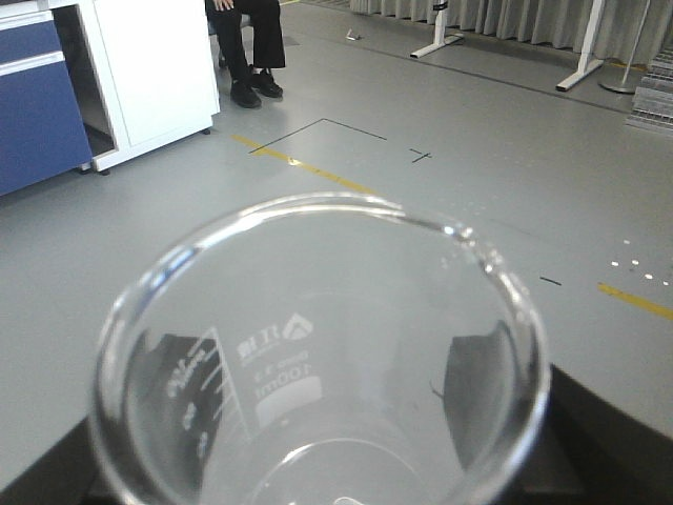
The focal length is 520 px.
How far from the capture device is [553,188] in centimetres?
224.6

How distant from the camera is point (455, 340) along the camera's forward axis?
0.114 m

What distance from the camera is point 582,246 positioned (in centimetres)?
191.0

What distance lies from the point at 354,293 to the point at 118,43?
2332mm

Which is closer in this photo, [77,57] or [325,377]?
[325,377]

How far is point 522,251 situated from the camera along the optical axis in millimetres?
1877

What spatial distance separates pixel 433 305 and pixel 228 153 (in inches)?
98.05

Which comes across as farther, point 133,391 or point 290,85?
point 290,85

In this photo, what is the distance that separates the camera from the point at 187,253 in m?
0.111

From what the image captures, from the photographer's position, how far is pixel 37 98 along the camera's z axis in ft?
6.504

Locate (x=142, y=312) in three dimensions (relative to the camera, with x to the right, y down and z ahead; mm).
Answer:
(-38, 15, 103)

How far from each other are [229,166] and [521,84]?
197.8cm

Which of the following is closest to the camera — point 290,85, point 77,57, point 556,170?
point 77,57

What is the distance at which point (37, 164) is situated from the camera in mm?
2090

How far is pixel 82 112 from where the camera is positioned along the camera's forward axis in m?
2.341

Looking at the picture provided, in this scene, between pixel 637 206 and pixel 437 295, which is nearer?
pixel 437 295

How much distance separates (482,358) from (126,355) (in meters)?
0.070

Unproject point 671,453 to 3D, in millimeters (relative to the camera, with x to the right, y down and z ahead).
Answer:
(48, 31, 75)

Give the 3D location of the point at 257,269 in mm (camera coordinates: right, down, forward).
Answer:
(-18, 8, 117)

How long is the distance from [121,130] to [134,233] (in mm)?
590

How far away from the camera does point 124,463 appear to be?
0.084 m

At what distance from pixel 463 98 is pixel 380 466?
319.8 cm

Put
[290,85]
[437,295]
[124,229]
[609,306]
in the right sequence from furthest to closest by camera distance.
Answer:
[290,85] → [124,229] → [609,306] → [437,295]
